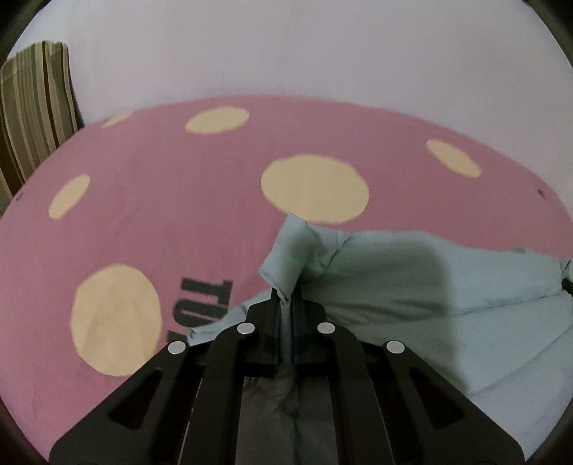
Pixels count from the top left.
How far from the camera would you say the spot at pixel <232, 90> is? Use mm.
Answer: Roughly 407 millimetres
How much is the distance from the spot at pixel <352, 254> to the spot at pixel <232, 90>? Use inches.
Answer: Roughly 18.1 inches
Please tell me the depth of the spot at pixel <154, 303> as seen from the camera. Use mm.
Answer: Roughly 134 millimetres
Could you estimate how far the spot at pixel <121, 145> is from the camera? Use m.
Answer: Roughly 0.292 metres
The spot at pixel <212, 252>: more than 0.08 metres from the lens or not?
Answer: Yes
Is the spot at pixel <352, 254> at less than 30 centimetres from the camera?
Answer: Yes
